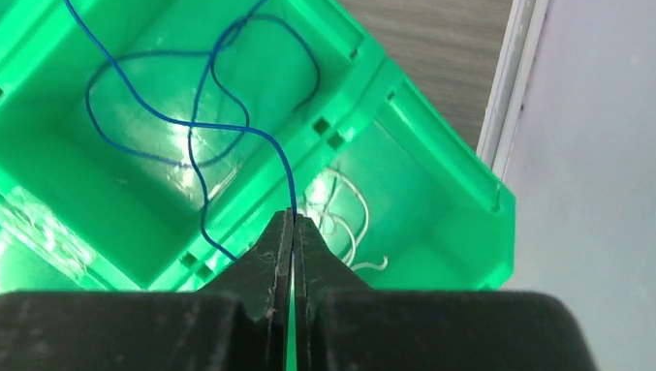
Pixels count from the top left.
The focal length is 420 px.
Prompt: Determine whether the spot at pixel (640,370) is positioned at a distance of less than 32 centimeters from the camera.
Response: yep

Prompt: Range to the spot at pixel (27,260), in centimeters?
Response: 25.9 centimeters

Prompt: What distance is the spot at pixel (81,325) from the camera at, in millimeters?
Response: 32 millimeters

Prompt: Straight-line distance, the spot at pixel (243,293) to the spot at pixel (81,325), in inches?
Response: 1.8 inches

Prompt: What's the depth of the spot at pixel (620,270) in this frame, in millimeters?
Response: 230 millimeters

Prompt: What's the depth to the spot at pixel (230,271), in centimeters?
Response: 9.0 centimeters

